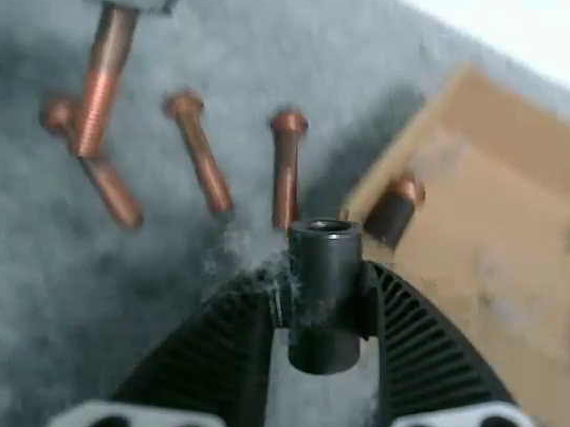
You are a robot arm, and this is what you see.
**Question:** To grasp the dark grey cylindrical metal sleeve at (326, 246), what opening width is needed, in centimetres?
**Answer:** 1.6

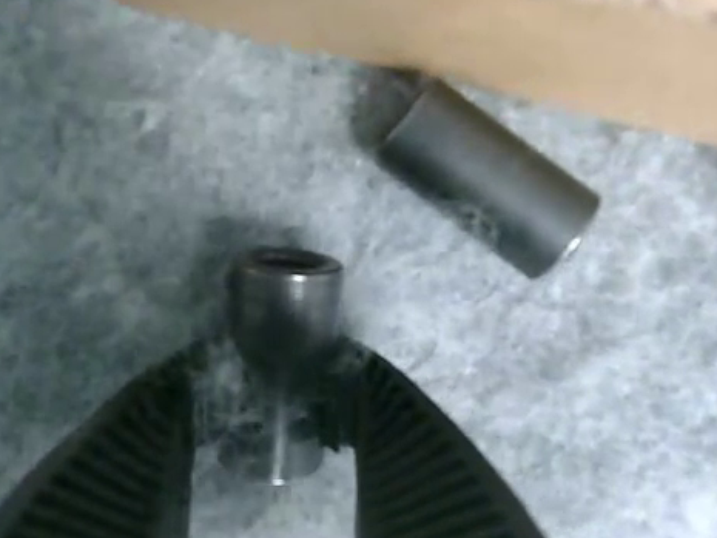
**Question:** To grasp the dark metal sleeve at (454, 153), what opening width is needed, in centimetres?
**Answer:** 1.7

